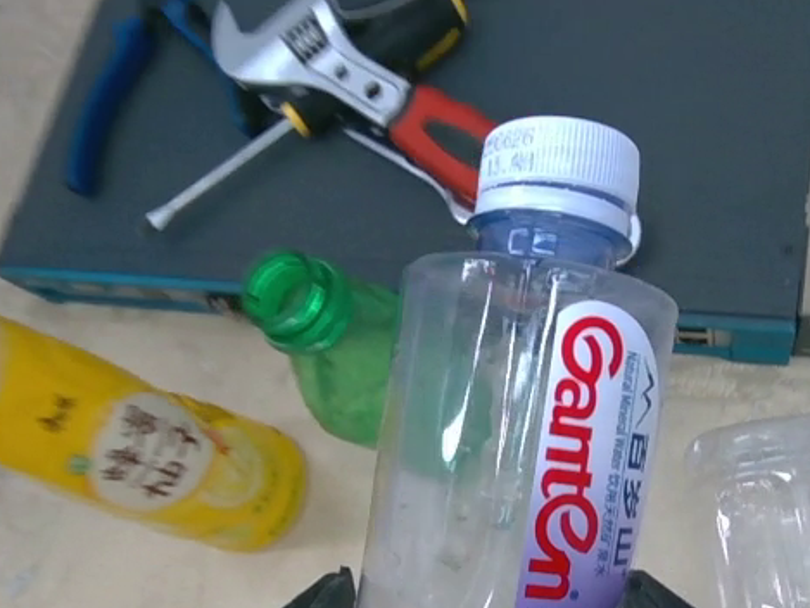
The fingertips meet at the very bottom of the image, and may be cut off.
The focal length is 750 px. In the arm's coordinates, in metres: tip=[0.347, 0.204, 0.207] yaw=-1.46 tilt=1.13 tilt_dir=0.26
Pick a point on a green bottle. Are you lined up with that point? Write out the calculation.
Green bottle: pixel (325, 315)
Where the gripper would land, going straight down: (486, 599)
Gap right in the picture: about -0.064 m
Gap up in the picture: about 0.094 m
Picture right, in the arm's axes = (cos(yaw), sin(yaw)) = (cos(-1.46), sin(-1.46)) = (0.111, -0.994)
Picture up, in the arm's axes = (-sin(yaw), cos(yaw)) = (0.994, 0.111)
Move = gap right * picture right + gap up * picture up = -0.064 * (0.111, -0.994) + 0.094 * (0.994, 0.111) = (0.086, 0.074) m
Target = tip + move = (0.347, 0.204) + (0.086, 0.074) = (0.433, 0.278) m
Distance to move = sqrt(0.086^2 + 0.074^2) = 0.113 m
Lined up (within 0.02 m)? 0.113 >= 0.02, so no
